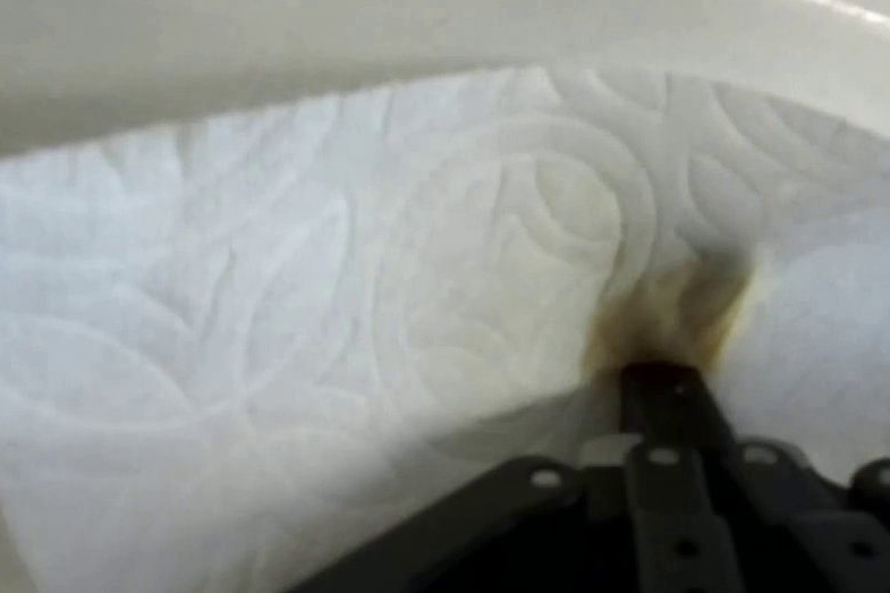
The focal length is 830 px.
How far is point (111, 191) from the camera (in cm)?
12.4
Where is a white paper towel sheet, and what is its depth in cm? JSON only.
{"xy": [252, 305], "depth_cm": 13.4}
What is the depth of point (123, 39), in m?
0.11
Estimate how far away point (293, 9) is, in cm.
11.5
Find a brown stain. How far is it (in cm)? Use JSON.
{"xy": [669, 319], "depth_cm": 15.1}
